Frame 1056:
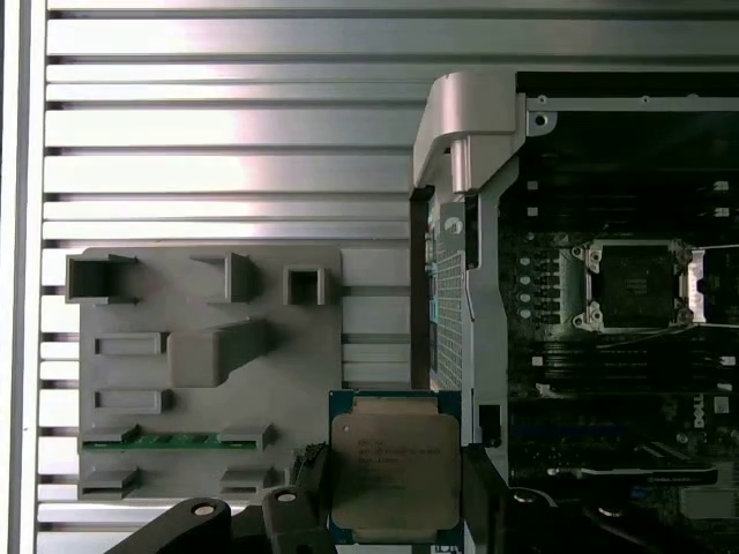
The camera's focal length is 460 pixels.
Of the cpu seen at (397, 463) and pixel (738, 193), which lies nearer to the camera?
The cpu seen at (397, 463).
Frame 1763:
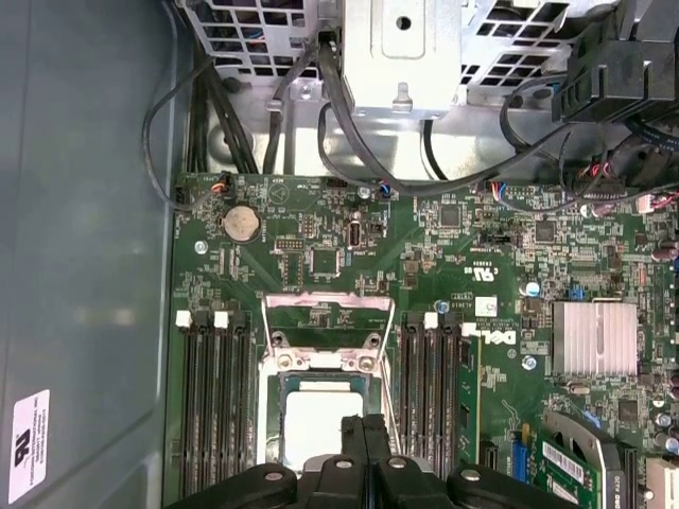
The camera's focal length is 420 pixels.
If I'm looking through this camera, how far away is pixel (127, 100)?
About 7.4 in.
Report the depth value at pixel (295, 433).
About 9.2 in.
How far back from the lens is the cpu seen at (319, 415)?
About 9.2 in.
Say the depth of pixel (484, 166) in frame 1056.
About 8.6 in.
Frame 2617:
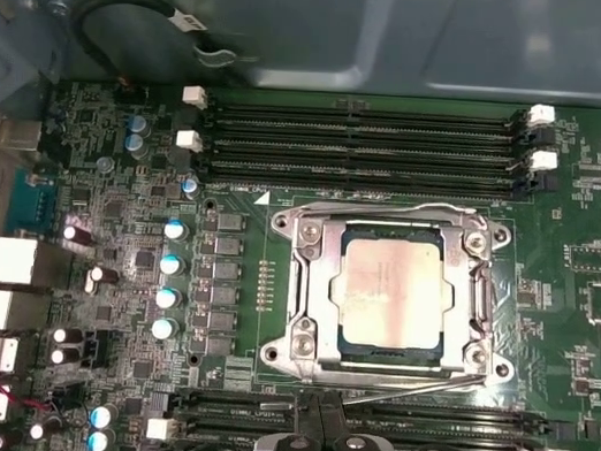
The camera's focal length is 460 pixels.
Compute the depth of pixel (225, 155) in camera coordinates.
About 7.9 in.
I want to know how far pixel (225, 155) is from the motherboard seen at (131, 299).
About 2.9 in.
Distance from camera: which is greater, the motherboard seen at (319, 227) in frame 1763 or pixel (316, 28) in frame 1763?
The motherboard seen at (319, 227) in frame 1763.
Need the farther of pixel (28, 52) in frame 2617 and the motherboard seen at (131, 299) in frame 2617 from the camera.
The motherboard seen at (131, 299) in frame 2617.
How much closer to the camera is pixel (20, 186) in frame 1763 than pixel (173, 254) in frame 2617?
2.6 in.
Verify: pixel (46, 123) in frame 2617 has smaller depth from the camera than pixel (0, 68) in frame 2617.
No.
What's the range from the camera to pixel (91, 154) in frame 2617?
About 8.1 in.
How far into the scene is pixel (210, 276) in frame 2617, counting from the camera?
About 7.6 in.
